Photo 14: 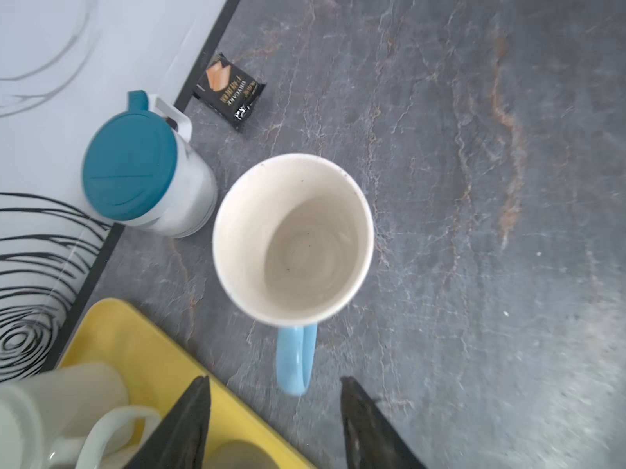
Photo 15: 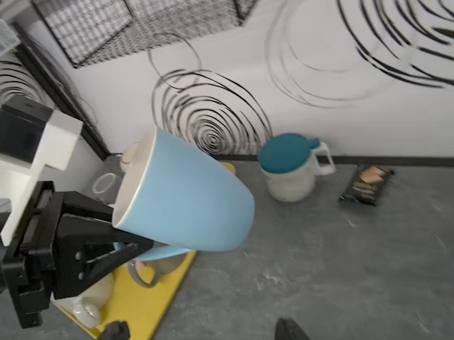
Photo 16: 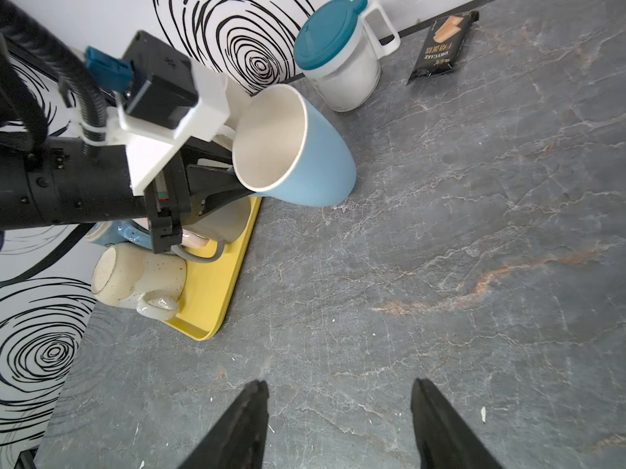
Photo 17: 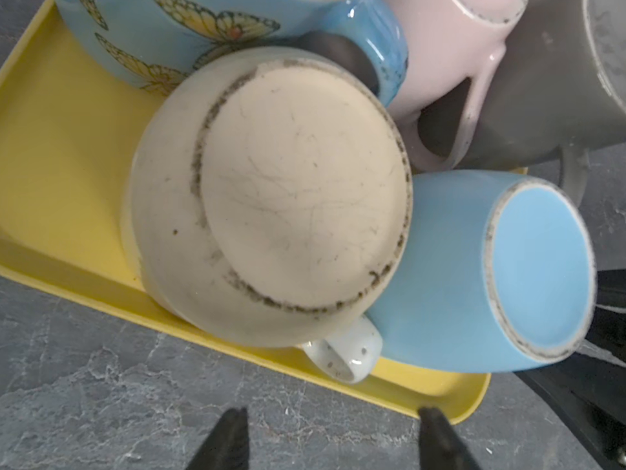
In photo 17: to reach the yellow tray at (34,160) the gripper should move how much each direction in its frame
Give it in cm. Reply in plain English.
About 11.5 cm to the left, 1.8 cm up and 9.4 cm forward.
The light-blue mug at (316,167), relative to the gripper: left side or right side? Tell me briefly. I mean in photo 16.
Left, no doubt.
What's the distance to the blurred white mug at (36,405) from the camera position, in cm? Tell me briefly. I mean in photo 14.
Estimated at 18.6 cm.
